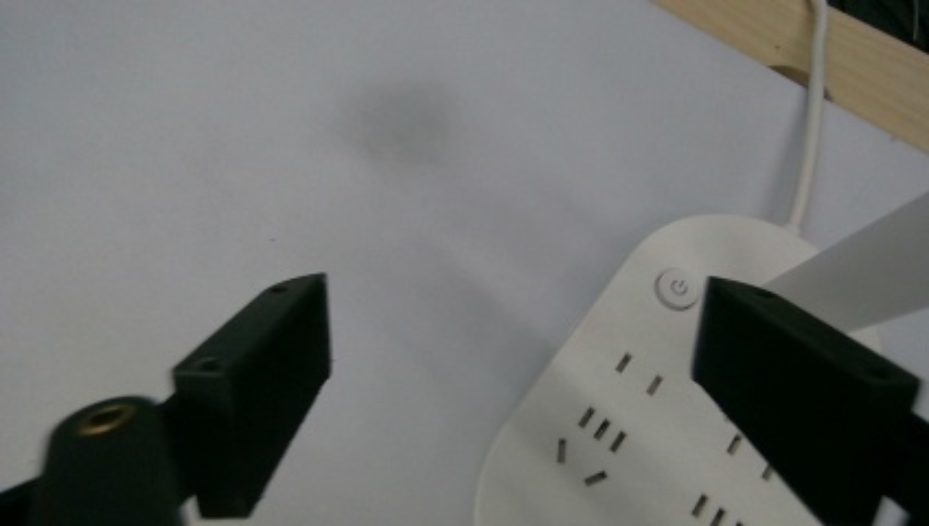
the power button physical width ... 16 mm.
